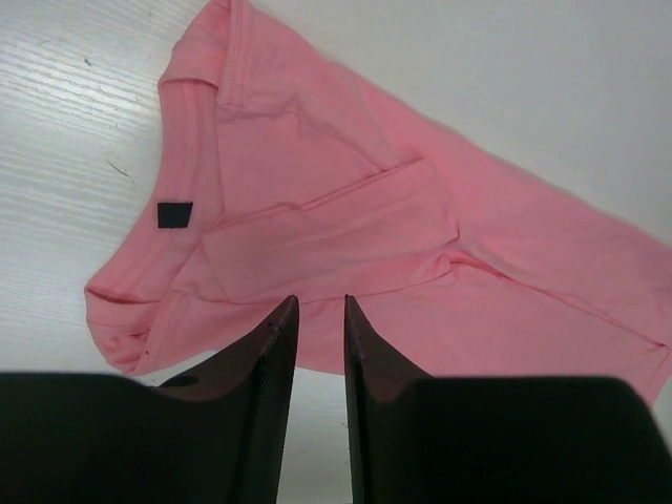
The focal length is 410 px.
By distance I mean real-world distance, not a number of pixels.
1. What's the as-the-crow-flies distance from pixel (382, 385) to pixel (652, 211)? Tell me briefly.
About 48.2 cm apart.
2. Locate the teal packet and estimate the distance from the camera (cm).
I don't see the teal packet anywhere in the frame.
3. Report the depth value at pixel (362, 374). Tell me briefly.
Around 8.2 cm.
